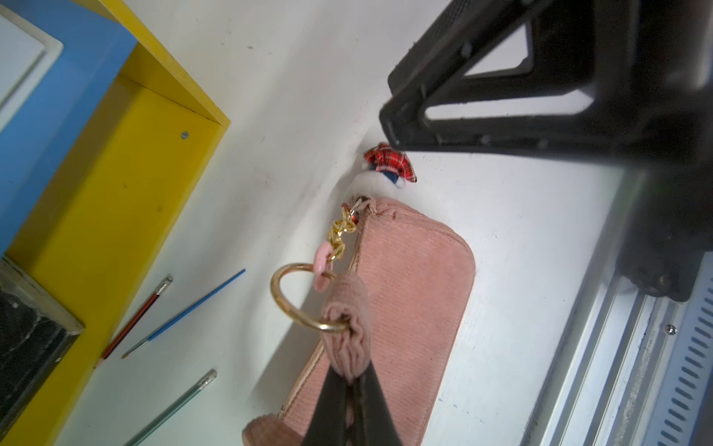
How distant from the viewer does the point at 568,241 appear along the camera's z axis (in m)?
0.289

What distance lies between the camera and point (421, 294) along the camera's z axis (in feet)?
0.829

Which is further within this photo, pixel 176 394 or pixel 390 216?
pixel 176 394

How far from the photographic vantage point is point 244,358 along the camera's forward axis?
0.278m

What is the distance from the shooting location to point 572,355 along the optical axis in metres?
0.272

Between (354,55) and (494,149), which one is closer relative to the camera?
(494,149)

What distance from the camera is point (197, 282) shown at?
291 millimetres

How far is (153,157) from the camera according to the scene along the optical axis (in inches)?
11.96

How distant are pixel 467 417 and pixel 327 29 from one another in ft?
1.541

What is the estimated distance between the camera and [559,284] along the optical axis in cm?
28.3

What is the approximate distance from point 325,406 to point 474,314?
262mm

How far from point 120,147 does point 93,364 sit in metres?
0.235

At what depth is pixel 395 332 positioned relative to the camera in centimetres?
24.7

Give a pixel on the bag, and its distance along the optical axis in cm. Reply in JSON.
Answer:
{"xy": [409, 277], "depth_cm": 24.8}

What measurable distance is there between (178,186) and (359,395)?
0.320 m

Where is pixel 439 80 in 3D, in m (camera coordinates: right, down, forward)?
(0.026, -0.039, 0.075)

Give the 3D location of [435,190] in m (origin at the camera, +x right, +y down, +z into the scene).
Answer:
(0.101, -0.034, 0.300)
